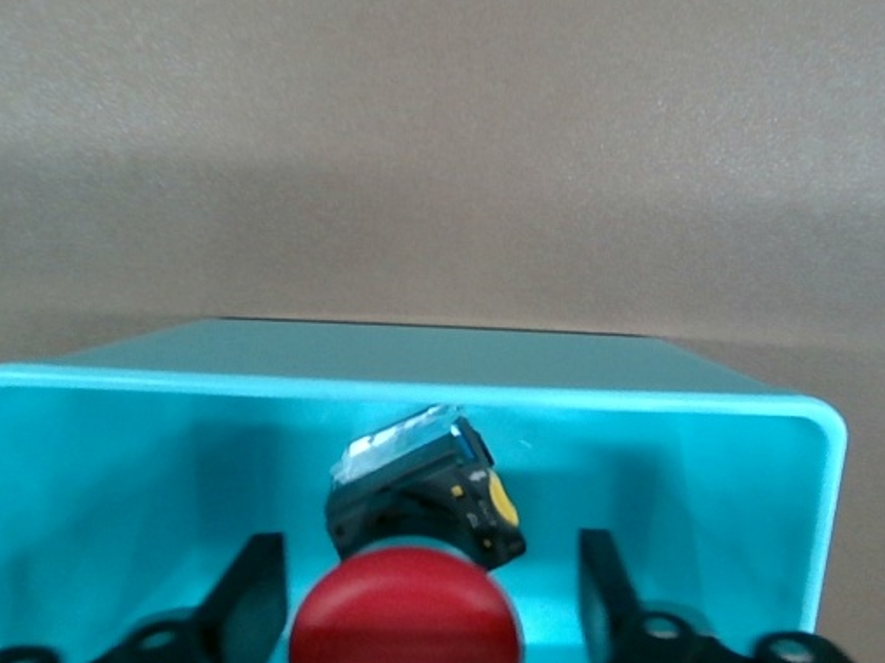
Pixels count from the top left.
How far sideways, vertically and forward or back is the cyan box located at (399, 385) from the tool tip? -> Left: 0.2 centimetres, then up: 5.4 centimetres, then back: 5.0 centimetres.
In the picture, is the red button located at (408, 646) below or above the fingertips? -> Below.
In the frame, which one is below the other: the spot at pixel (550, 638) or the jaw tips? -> The spot at pixel (550, 638).
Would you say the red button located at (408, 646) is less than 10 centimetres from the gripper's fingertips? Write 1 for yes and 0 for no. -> 1
